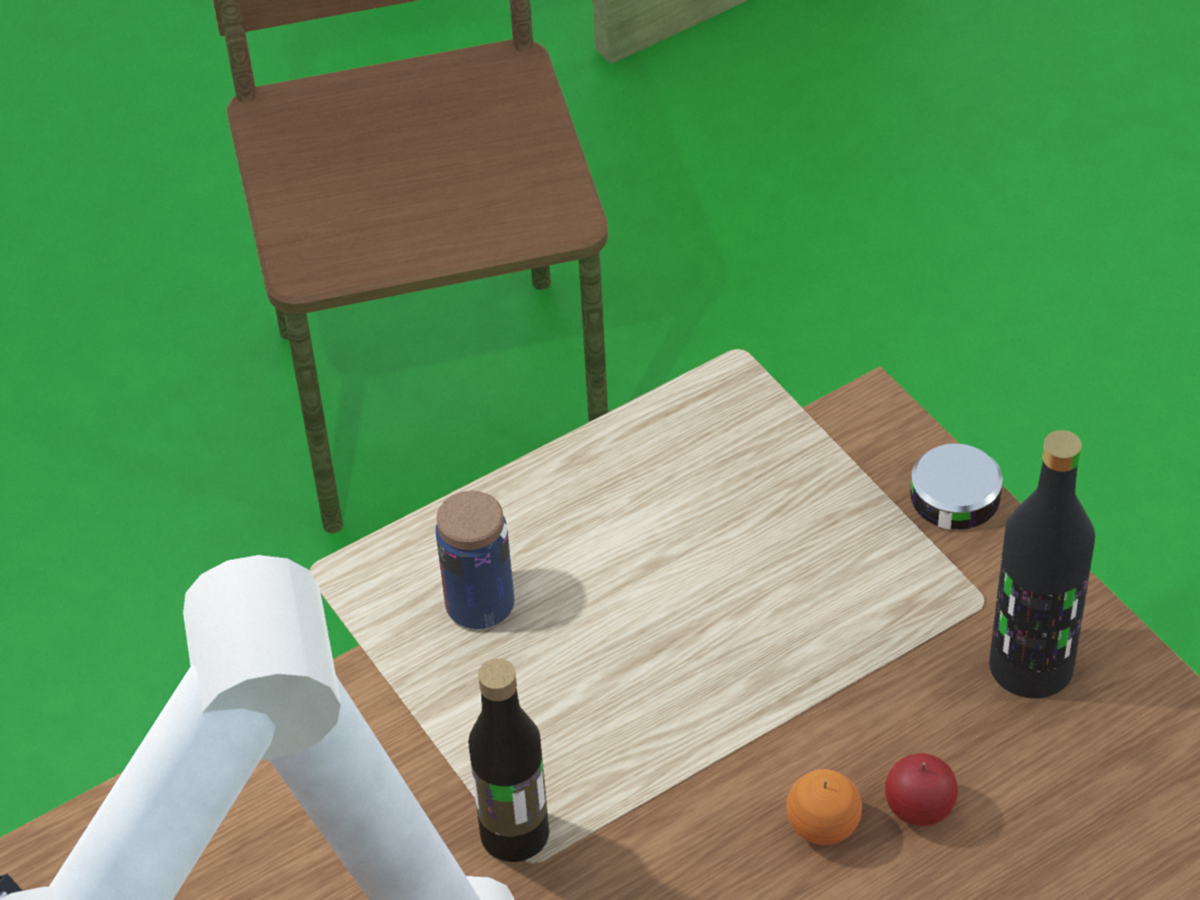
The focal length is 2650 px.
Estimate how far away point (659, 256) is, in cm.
397.2
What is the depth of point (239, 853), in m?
2.29
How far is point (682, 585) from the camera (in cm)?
246.2
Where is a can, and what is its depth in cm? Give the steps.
Pixel: (956, 486)
Edges: (911, 483), (1000, 490)
Size in the image = sqrt((1000 - 911)^2 + (490 - 483)^2) = 89 px
True size: about 8.3 cm
Distance from the camera = focal length * true size / size in the image = 2650 * 8.3 / 89 = 247.1 cm
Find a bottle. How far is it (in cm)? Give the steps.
Pixel: (1043, 579)
Edges: (1001, 558), (1090, 569)
Size in the image = sqrt((1090 - 1001)^2 + (569 - 558)^2) = 90 px
True size: about 7.5 cm
Distance from the camera = focal length * true size / size in the image = 2650 * 7.5 / 90 = 220.8 cm
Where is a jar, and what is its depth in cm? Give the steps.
Pixel: (474, 560)
Edges: (439, 563), (509, 556)
Size in the image = sqrt((509 - 439)^2 + (563 - 556)^2) = 70 px
True size: about 6.3 cm
Distance from the camera = focal length * true size / size in the image = 2650 * 6.3 / 70 = 238.5 cm
